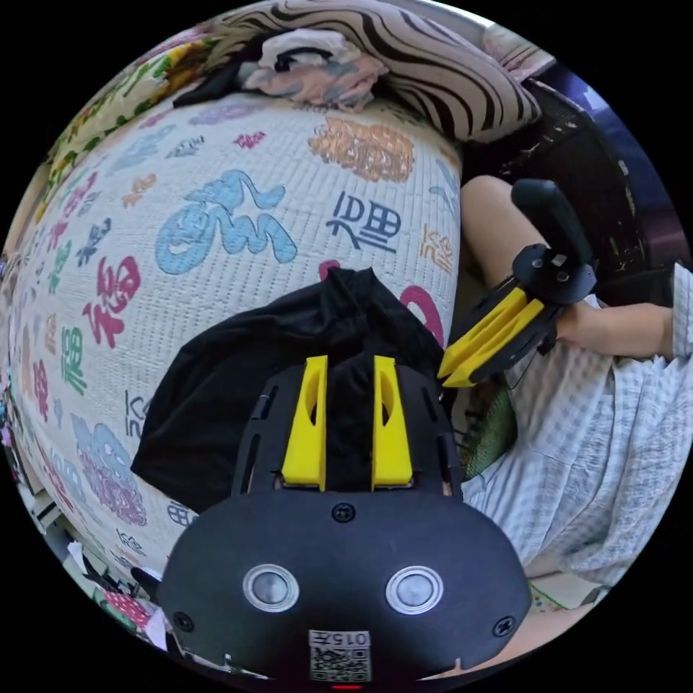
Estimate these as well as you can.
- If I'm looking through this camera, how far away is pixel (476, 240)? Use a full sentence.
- Relative to the camera, pixel (476, 240) sits at a depth of 29.2 cm.
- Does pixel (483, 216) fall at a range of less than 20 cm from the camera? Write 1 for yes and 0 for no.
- 0
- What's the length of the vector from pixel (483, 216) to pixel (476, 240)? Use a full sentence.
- The distance from pixel (483, 216) to pixel (476, 240) is 5.1 cm.
